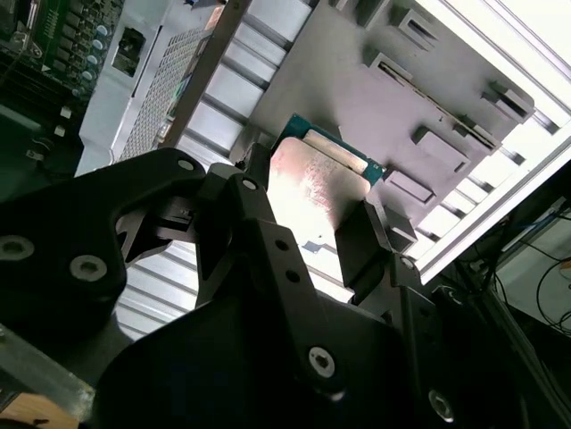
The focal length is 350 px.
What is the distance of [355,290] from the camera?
0.432ft

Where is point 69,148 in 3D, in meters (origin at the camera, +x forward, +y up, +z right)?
(0.328, 0.059, -0.202)

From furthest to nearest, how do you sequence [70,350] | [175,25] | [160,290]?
[160,290], [175,25], [70,350]

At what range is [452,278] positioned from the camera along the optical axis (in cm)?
130.3

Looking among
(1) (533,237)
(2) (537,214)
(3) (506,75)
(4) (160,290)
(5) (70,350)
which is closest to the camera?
(5) (70,350)

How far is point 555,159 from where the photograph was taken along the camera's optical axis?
357 millimetres

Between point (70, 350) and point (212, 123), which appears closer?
point (70, 350)

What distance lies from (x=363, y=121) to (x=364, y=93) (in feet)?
0.085

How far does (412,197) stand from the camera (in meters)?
0.363

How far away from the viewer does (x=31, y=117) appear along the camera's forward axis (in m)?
0.324

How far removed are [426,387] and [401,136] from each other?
0.304 meters

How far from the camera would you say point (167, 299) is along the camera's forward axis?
47.7 centimetres

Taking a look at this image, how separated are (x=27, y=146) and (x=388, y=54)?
323mm

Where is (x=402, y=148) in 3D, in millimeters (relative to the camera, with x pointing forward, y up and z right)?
(349, 62, 117)

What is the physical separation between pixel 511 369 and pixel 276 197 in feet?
0.318

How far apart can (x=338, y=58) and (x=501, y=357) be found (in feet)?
0.900

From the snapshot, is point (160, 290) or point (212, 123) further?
point (160, 290)

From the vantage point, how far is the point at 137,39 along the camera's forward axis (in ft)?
0.498

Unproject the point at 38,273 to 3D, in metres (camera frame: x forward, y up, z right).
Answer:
(0.060, -0.011, -0.042)

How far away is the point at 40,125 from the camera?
1.075 ft

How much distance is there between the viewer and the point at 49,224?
7.0 centimetres

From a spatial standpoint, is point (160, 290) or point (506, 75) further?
point (160, 290)

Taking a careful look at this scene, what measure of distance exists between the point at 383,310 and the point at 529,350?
1.328 meters
